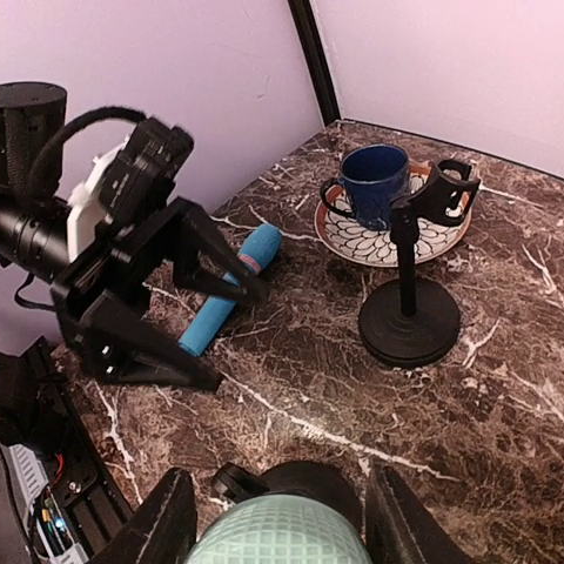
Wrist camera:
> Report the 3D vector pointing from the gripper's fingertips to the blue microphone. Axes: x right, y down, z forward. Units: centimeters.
(-2.8, -9.2, 42.6)
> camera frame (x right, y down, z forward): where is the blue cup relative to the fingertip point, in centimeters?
(10.5, -15.9, 37.3)
